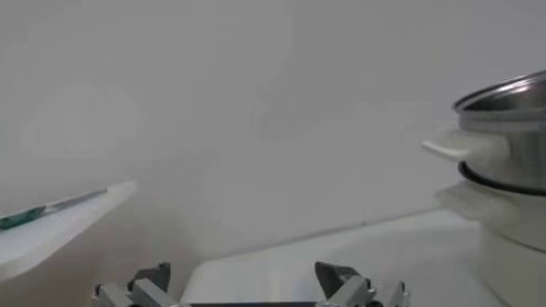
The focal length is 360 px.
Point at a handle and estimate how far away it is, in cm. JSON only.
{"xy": [458, 145], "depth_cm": 33.1}
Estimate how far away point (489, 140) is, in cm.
31.3
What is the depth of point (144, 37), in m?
0.619
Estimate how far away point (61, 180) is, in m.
0.692
